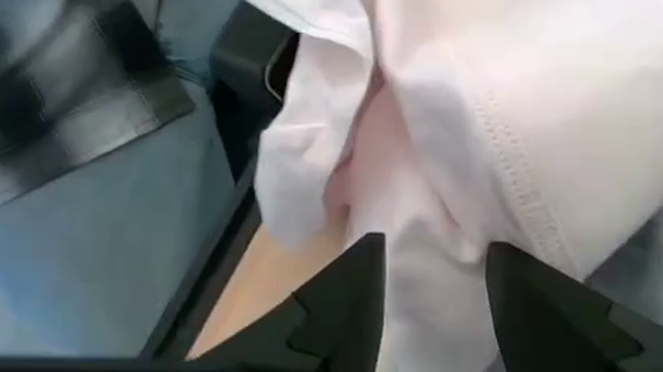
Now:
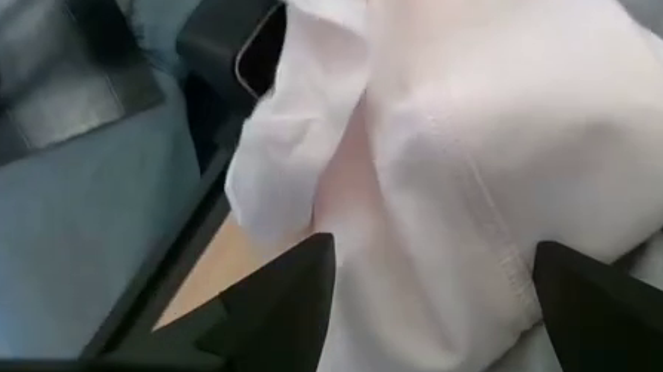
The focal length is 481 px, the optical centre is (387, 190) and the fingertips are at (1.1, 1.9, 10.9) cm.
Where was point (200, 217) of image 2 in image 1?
[240, 219]
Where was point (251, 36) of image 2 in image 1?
[277, 50]
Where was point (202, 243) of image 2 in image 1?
[244, 244]
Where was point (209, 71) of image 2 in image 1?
[238, 81]
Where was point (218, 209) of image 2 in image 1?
[255, 211]
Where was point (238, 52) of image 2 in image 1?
[266, 65]
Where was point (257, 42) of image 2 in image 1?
[283, 54]
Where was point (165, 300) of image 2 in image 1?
[212, 300]
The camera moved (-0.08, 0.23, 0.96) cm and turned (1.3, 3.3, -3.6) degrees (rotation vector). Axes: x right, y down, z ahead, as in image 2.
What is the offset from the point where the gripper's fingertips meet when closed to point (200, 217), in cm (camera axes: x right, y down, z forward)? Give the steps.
Same point in image 1: (240, 219)
Lens distortion: small
Without the rotation = (240, 219) rotated by (-1.3, -3.3, 3.6) degrees = (207, 220)
Disparity in x = 207 - 200 = 7 px, too small to triangulate
Estimated depth ~ 20.2 cm
Right of the camera = (x - centre x) * depth / focal length = (200 - 387) * 20.2 / 481 = -7.9 cm
Down from the camera = (y - centre y) * depth / focal length = (217 - 190) * 20.2 / 481 = 1.1 cm
Offset = (right, down, depth) - fingertips = (-7.9, 1.1, 20.2) - (1.1, 1.9, 10.9) = (-9.0, -0.8, 9.3) cm
Would the fingertips close on that exact spot? no
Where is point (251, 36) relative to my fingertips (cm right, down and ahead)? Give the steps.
Same point in image 1: (277, 50)
Lens distortion: small
Without the rotation = (277, 50) rotated by (-1.3, -3.3, 3.6) degrees = (257, 52)
Disparity in y = 52 - 36 = 16 px
Pixels from centre = 52 - 190 = -138 px
Depth = (focal length * move down - pixels from centre * move ahead) / disparity = (481 * 0.23 - (-138) * 0.96) / 16 = (110.63 - (-132.48)) / 16 = 243.11 / 16 = 15.2 cm
Right of the camera = (x - centre x) * depth / focal length = (251 - 387) * 15.2 / 481 = -4.3 cm
Down from the camera = (y - centre y) * depth / focal length = (36 - 190) * 15.2 / 481 = -4.9 cm
Offset = (right, down, depth) - fingertips = (-4.3, -4.9, 15.2) - (1.1, 1.9, 10.9) = (-5.4, -6.8, 4.3) cm
Would the fingertips close on that exact spot? no
